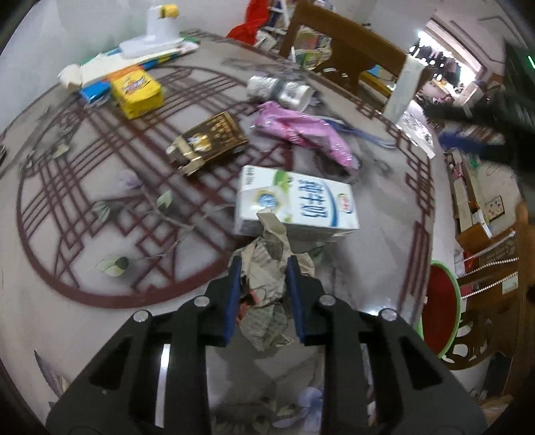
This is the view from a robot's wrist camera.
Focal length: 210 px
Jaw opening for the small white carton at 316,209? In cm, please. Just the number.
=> 5.8
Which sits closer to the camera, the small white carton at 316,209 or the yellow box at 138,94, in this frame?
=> small white carton
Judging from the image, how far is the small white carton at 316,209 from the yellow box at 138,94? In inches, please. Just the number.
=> 10.6
